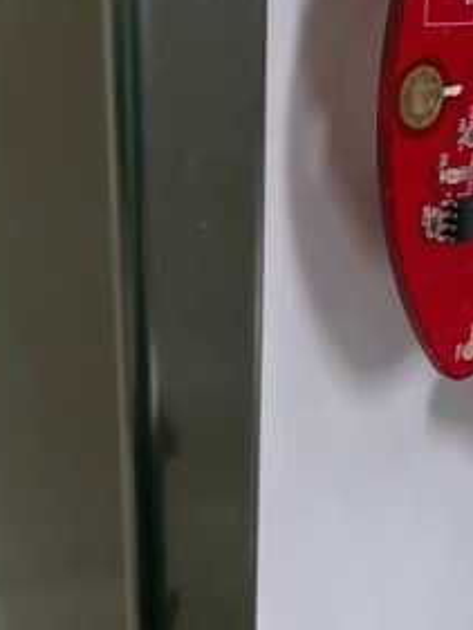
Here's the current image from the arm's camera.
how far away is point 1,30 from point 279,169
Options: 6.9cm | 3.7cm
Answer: 3.7cm
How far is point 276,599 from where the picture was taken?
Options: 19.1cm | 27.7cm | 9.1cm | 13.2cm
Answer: 13.2cm
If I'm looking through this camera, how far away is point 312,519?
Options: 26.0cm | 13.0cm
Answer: 13.0cm
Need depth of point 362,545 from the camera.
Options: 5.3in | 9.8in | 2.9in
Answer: 5.3in
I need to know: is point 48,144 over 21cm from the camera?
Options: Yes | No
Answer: No
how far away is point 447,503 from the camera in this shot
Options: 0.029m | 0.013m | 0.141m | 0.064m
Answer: 0.141m
